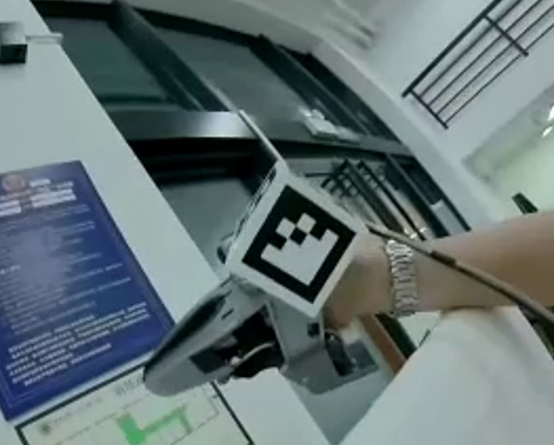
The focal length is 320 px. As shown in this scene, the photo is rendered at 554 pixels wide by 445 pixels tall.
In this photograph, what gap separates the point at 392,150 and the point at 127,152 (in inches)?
116.18

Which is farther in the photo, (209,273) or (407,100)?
(407,100)

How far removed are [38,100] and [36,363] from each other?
0.694 metres

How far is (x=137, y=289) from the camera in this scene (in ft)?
1.683

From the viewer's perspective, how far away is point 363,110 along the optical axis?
4.081 metres

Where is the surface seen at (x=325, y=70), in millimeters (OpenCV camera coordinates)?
(619, -1988, 4296)

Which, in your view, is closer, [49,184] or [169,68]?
[49,184]

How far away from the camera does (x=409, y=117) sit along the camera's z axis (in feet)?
12.726

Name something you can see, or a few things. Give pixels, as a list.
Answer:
- cloth (496,443)

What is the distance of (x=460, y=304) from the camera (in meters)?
0.246

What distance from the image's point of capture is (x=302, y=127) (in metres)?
2.194

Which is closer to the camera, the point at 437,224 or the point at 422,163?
the point at 437,224

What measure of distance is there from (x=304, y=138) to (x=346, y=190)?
1.539ft

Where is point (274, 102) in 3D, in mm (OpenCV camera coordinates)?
(-13, -1048, 2906)

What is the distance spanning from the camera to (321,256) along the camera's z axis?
187mm

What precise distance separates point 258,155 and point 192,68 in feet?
2.572

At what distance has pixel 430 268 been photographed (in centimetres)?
24.5

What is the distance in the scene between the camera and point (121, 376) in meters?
0.397
